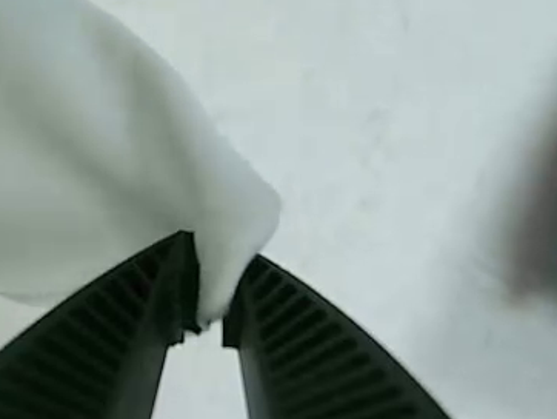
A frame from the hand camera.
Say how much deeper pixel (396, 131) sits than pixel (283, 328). 12 cm
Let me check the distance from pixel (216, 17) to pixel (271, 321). 14 cm
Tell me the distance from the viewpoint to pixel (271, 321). 11 cm
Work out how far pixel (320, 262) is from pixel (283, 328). 14 cm
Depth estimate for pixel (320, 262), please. 25 cm
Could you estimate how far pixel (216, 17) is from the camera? 22 cm
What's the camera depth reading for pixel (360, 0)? 22 cm
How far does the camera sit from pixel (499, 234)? 25 cm
